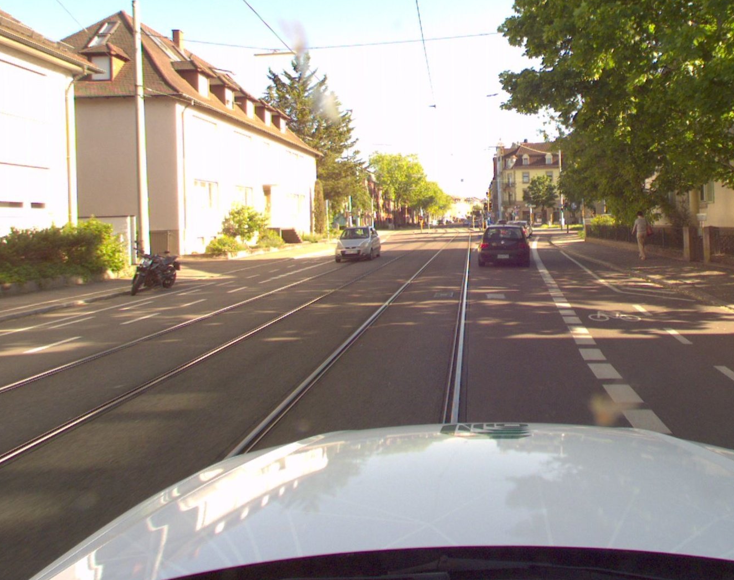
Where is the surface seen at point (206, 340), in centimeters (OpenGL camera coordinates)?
(-208, -65, -817)

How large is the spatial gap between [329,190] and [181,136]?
25072 millimetres

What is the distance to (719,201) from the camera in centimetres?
1722

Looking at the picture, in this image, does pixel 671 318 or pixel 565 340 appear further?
pixel 671 318

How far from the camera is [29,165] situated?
1855 centimetres

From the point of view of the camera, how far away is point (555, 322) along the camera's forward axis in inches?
306

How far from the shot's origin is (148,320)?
10.6 m

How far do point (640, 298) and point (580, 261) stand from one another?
886 centimetres

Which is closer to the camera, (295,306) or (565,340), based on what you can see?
(565,340)

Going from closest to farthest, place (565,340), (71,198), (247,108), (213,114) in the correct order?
(565,340) → (71,198) → (213,114) → (247,108)

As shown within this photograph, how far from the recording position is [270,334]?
8.30 meters

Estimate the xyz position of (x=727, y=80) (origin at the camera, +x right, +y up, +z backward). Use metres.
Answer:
(5.65, 3.22, -7.21)

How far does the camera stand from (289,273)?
18597 millimetres

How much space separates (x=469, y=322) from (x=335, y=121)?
149ft

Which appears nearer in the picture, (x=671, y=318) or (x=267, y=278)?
(x=671, y=318)

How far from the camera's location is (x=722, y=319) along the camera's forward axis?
7.39m

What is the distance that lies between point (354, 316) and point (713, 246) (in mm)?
11356

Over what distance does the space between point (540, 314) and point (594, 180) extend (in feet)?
46.2

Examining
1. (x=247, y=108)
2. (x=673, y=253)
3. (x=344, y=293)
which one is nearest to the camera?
(x=344, y=293)

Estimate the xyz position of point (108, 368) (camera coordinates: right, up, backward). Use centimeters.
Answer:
(-279, -81, -698)

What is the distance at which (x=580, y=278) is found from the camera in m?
13.0

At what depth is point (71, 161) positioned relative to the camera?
2019 centimetres

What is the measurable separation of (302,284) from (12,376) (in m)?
8.36
